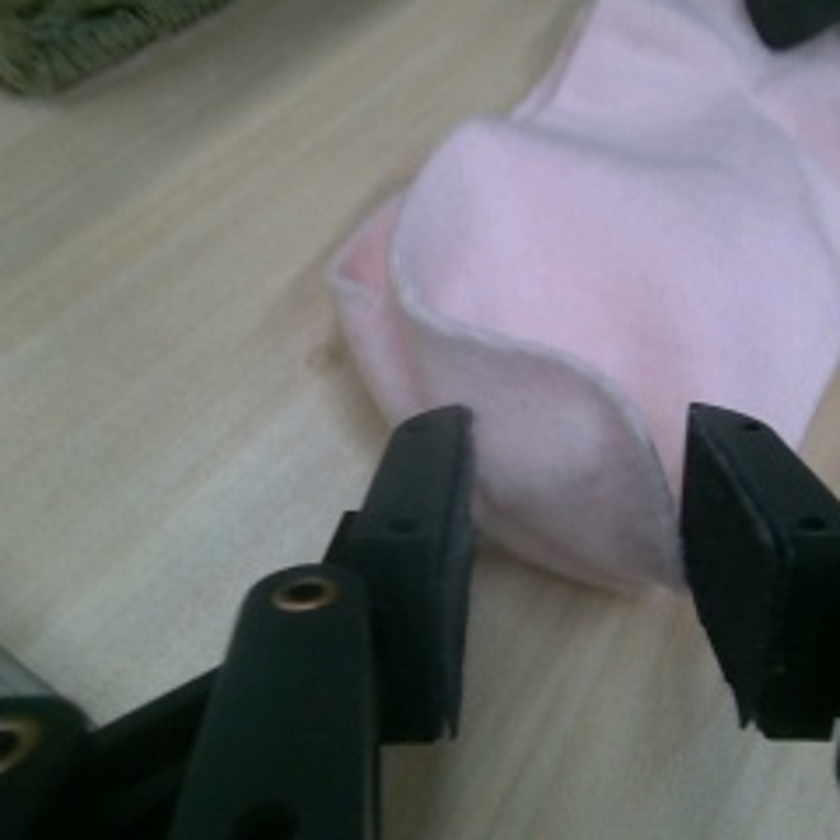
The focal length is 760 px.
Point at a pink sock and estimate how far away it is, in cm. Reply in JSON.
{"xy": [603, 274], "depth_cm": 11.8}
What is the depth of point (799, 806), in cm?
11.2
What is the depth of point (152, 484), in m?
0.114
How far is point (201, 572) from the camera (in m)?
0.109
